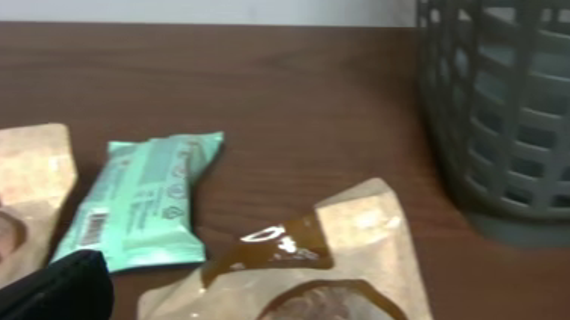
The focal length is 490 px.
Input: To touch the teal packet at x=132, y=219 and then the brown snack pouch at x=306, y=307, should the gripper travel to the left or right? Answer in JSON.
Output: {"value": "right"}
Input: Held up as a printed transparency and seen from its printed side, which side of the teal packet at x=132, y=219 would the brown snack pouch be on, left or right? Answer in JSON.
Output: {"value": "right"}
